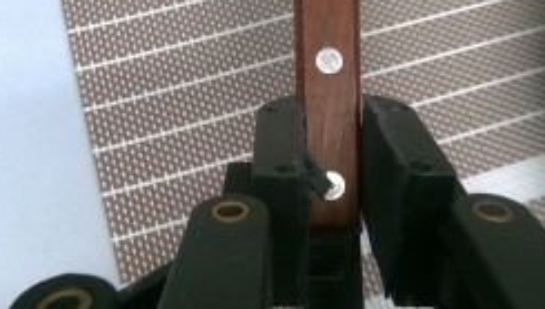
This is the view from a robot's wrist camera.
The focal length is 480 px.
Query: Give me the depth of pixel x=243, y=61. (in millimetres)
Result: 144 mm
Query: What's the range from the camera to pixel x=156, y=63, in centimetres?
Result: 14.4 cm
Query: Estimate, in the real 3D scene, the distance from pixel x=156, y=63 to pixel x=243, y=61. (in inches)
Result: 1.0 in
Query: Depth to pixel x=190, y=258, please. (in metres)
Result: 0.064 m
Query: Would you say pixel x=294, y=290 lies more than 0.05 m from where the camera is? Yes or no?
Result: yes
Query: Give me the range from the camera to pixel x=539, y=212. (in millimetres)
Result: 135 mm
